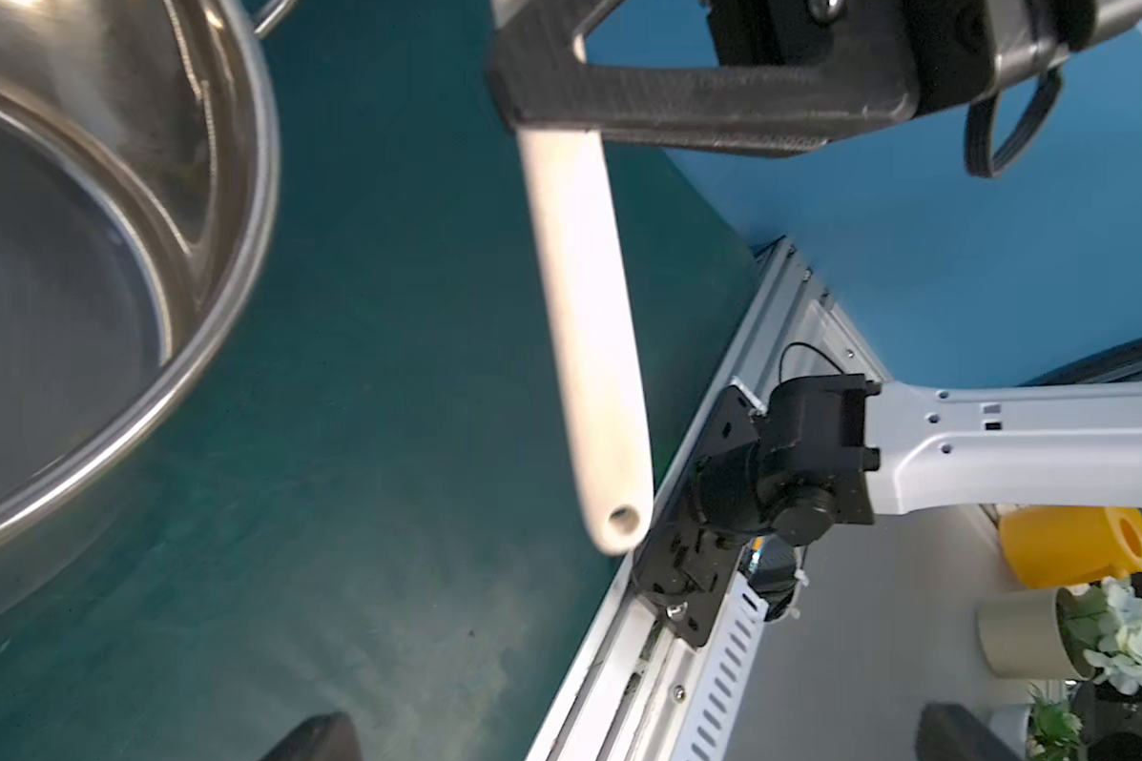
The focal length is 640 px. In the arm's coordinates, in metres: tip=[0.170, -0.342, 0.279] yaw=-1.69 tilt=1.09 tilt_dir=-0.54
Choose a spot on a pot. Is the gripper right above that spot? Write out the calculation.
Pot: pixel (5, 106)
Where the gripper would land: (267, 684)
Offset right in the picture ~ -0.160 m
Offset up in the picture ~ 0.217 m
Picture right, in the arm's axes = (cos(yaw), sin(yaw)) = (cos(-1.69), sin(-1.69)) = (-0.119, -0.993)
Picture up, in the arm's axes = (-sin(yaw), cos(yaw)) = (0.993, -0.119)
Move = offset right * picture right + offset up * picture up = -0.160 * (-0.119, -0.993) + 0.217 * (0.993, -0.119) = (0.235, 0.133) m
New position = tip + move = (0.170, -0.342) + (0.235, 0.133) = (0.405, -0.209) m
Distance to move = sqrt(0.235**2 + 0.133**2) = 0.270 m
Lined up (within 0.02 m)? 0.270 >= 0.02, so no
